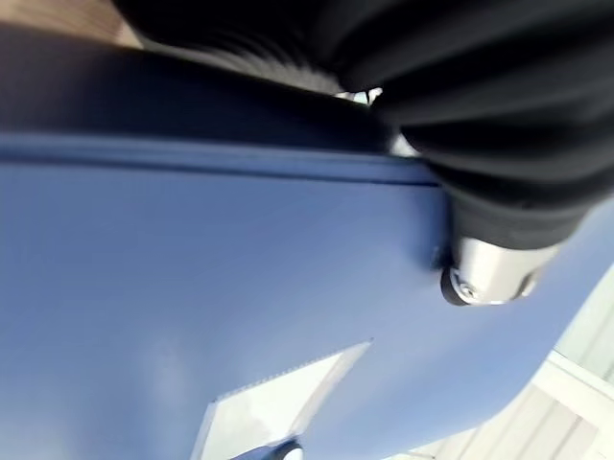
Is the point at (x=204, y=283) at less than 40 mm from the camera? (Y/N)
N.
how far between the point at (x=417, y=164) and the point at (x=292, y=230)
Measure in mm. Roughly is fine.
~37 mm.
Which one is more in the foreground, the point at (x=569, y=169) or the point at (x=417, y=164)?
The point at (x=569, y=169).
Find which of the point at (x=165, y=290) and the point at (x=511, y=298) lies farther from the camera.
The point at (x=511, y=298).
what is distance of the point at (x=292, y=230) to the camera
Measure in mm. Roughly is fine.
~69 mm.
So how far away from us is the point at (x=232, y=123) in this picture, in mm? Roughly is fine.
~60 mm.
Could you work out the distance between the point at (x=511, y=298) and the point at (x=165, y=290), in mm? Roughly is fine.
~108 mm.
